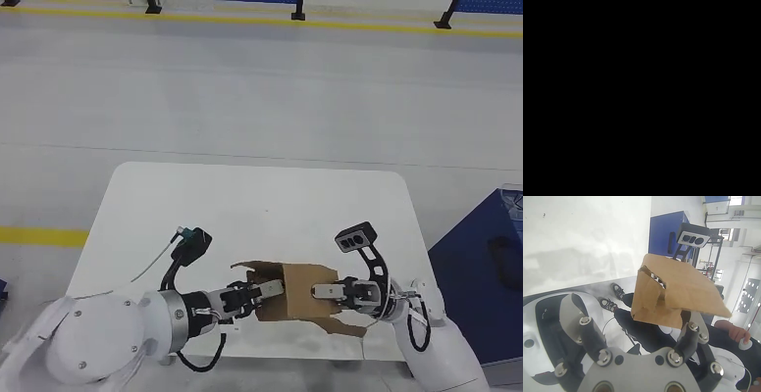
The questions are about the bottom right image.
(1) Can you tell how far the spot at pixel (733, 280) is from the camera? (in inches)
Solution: 209.3 inches.
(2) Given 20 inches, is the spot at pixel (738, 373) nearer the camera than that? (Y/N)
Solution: Y
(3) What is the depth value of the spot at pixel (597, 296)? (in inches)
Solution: Close to 45.6 inches.
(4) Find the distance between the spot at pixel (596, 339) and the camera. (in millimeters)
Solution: Depth: 66 millimeters.
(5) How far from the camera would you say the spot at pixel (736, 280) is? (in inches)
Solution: The depth is 207.1 inches.
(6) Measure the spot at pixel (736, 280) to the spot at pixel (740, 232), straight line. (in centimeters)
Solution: It comes to 266.7 centimeters.
